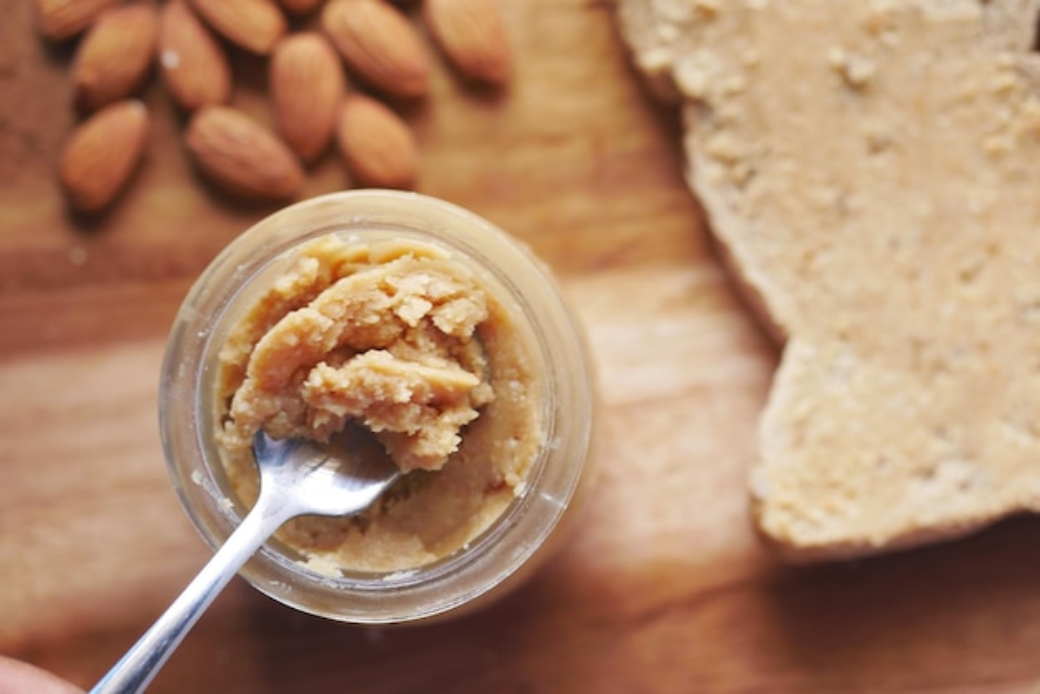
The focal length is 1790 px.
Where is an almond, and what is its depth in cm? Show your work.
Position in the image: (306, 92)
Edges: (304, 32), (308, 161)
Span in the image = √((308 − 304)² + (161 − 32)²) = 129 px
True span ≈ 2.3 cm
Distance = focal length × true span / span in the image = 1790 × 2.3 / 129 = 31.9 cm
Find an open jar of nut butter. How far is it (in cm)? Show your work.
Position in the image: (396, 381)
Edges: (223, 251), (545, 553)
Span in the image = √((545 − 223)² + (553 − 251)²) = 441 px
True span ≈ 6.6 cm
Distance = focal length × true span / span in the image = 1790 × 6.6 / 441 = 26.8 cm
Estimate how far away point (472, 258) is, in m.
0.275
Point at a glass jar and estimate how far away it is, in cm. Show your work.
Position in the image: (549, 371)
Edges: (196, 284), (562, 523)
Span in the image = √((562 − 196)² + (523 − 284)²) = 437 px
True span ≈ 6.6 cm
Distance = focal length × true span / span in the image = 1790 × 6.6 / 437 = 27.0 cm
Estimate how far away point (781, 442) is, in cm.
30.4
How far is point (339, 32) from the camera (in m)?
0.314
